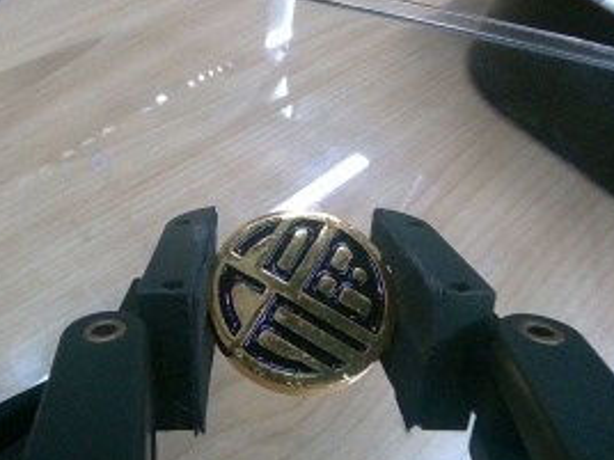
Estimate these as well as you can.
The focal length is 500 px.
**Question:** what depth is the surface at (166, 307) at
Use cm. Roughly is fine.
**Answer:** 7

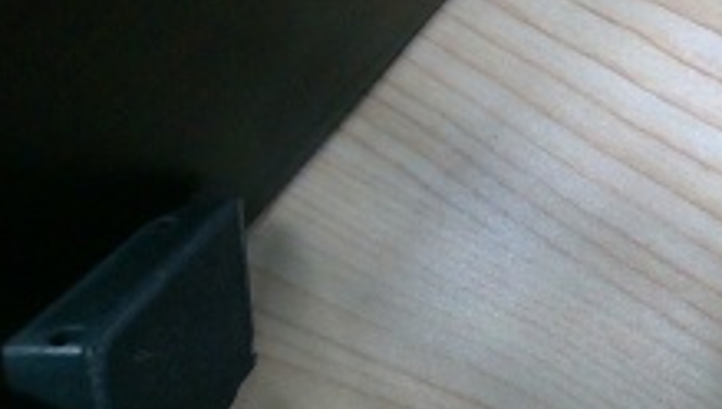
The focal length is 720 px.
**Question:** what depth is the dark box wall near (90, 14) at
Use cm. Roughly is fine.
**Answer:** 7

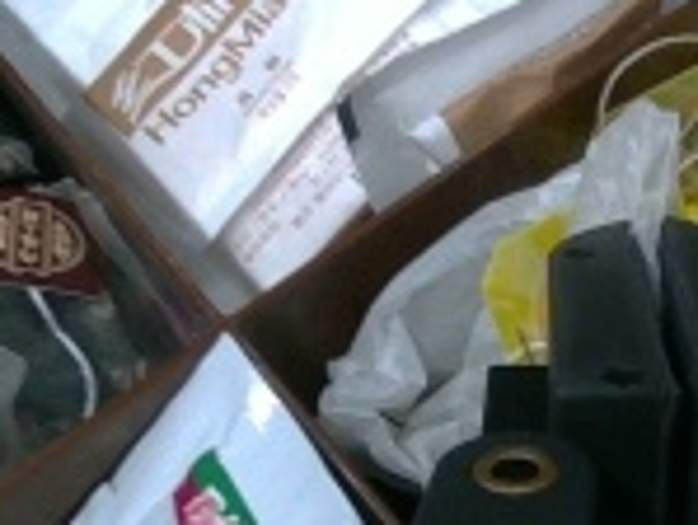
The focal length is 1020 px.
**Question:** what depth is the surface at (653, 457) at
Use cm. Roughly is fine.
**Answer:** 7

